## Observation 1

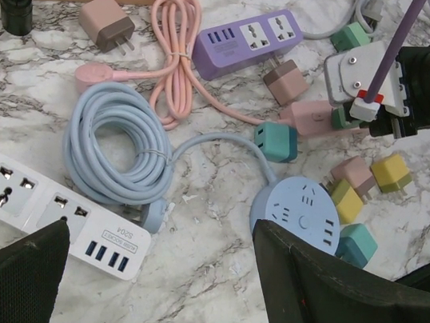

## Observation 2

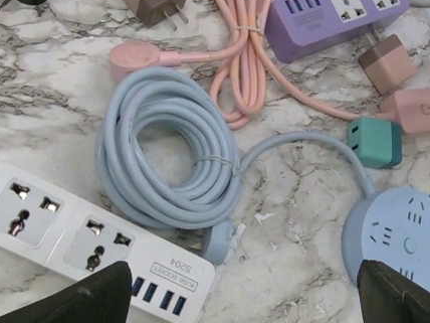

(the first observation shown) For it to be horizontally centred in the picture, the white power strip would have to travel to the right.
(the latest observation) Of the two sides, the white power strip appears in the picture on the left.
